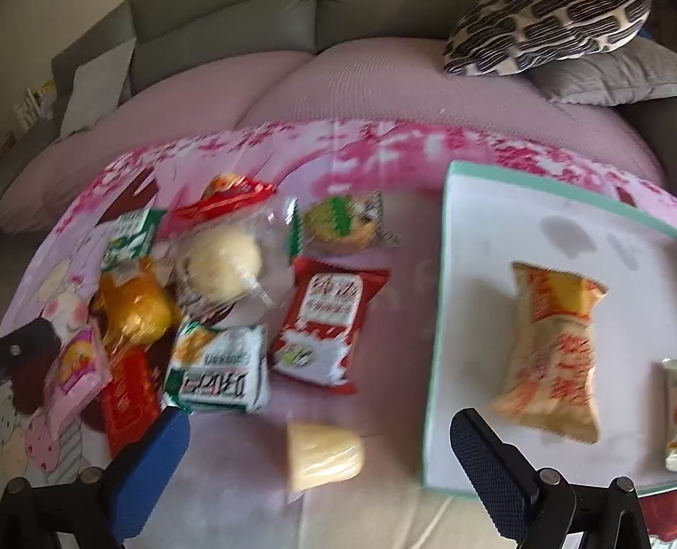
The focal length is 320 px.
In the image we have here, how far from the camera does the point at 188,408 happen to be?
0.162 m

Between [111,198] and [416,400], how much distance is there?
0.428 metres

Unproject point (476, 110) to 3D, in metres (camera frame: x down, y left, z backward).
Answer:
(-0.222, -0.183, -0.348)

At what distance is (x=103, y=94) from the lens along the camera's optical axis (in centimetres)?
80.8

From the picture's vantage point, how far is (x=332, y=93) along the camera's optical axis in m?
0.421

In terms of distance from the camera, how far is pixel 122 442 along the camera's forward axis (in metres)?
0.152

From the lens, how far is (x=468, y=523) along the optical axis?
0.375 ft

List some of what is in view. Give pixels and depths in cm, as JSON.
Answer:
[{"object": "tray", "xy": [567, 243], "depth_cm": 20.7}]

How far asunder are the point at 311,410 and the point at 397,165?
0.744 ft

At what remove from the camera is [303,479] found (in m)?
0.117

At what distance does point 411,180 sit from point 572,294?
0.561 feet

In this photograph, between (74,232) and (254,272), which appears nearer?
(254,272)

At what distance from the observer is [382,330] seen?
189 mm

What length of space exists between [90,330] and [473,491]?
28.4cm

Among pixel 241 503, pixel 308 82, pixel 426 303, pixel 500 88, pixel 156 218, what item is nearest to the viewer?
pixel 241 503

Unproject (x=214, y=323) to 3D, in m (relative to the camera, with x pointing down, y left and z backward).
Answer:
(0.034, 0.088, -0.211)

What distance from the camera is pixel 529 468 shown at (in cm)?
6.3

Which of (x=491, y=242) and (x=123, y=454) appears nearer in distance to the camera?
(x=123, y=454)
